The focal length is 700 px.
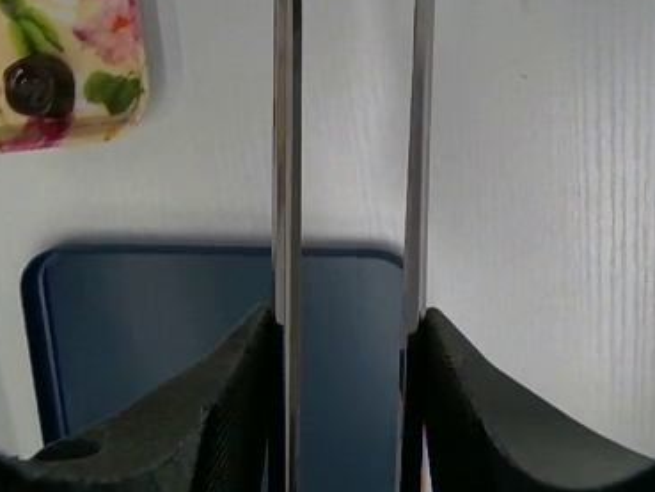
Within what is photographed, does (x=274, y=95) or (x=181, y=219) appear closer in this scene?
(x=274, y=95)

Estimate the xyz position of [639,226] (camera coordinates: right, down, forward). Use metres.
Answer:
(0.129, -0.008, 0.281)

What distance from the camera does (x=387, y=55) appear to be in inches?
11.07

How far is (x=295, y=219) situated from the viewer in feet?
1.00

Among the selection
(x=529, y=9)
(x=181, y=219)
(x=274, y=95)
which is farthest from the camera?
(x=181, y=219)

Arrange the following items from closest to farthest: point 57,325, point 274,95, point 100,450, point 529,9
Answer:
point 100,450 → point 529,9 → point 274,95 → point 57,325

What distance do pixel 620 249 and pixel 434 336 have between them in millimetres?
194

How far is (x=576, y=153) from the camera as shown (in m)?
0.28

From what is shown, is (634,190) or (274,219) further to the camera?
(274,219)

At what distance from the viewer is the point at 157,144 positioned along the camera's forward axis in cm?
30.8

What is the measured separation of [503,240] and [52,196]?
0.669 ft

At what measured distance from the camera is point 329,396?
0.33m

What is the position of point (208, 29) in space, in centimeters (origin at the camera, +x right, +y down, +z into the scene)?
(-4.9, -9.0, 29.1)

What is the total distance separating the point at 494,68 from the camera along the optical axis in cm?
27.5

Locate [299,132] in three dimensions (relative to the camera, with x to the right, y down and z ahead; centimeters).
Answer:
(-1.2, -4.8, 29.5)

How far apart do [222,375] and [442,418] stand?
1.27 inches

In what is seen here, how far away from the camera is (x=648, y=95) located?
0.27 metres

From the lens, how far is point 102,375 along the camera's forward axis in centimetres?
34.3

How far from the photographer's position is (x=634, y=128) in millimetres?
271

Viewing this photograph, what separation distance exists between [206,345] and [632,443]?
19.9cm

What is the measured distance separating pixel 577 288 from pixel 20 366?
269 millimetres

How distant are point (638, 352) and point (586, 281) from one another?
0.130 feet
